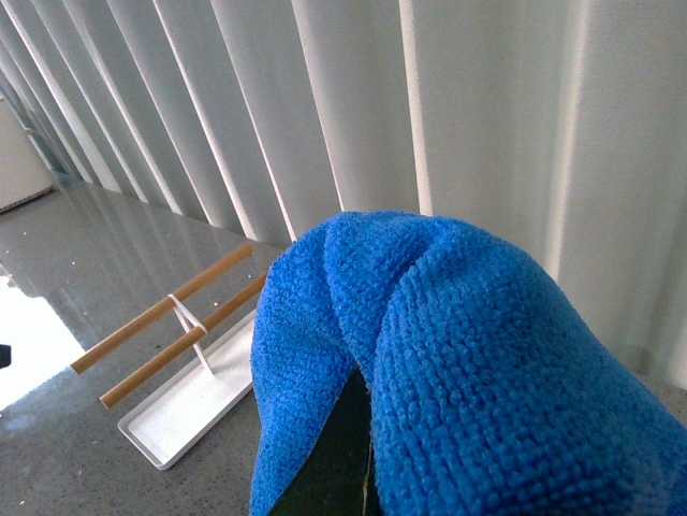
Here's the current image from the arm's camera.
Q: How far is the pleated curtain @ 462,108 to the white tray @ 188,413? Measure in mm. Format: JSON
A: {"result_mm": 471}
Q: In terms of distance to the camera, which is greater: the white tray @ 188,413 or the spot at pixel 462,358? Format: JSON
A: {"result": "white tray @ 188,413"}
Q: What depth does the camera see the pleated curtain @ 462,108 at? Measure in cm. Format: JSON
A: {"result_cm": 43.2}
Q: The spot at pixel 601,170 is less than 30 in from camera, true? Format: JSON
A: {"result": true}
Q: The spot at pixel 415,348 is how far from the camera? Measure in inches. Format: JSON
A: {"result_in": 2.7}
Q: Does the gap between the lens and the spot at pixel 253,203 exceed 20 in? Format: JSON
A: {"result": true}
